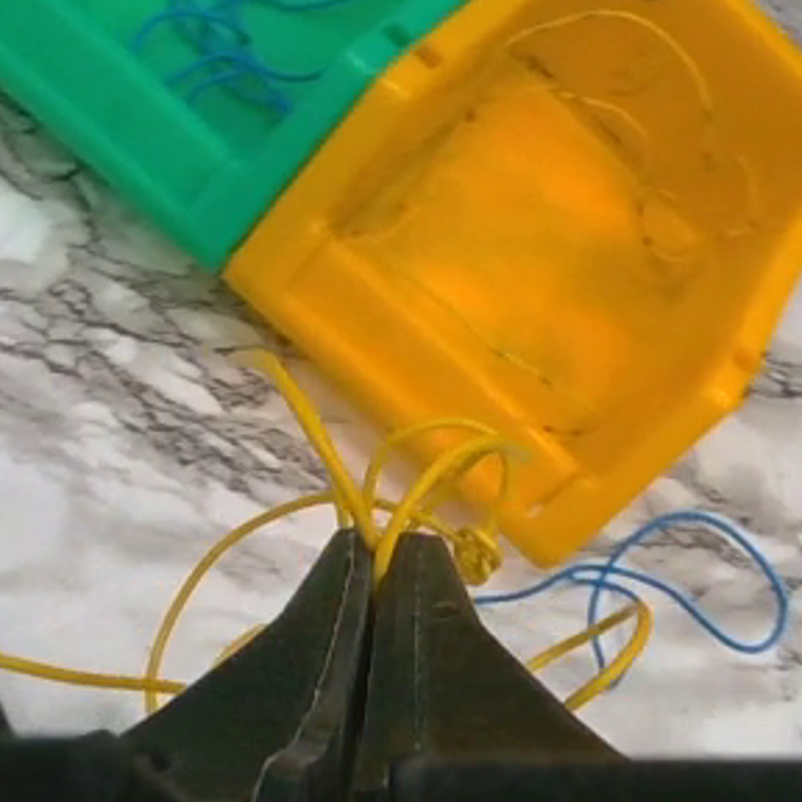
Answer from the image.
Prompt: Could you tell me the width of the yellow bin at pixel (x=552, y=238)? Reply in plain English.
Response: The breadth of the yellow bin at pixel (x=552, y=238) is about 12.0 cm.

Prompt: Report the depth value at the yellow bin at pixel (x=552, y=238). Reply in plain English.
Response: The camera is separated from the yellow bin at pixel (x=552, y=238) by 37.5 cm.

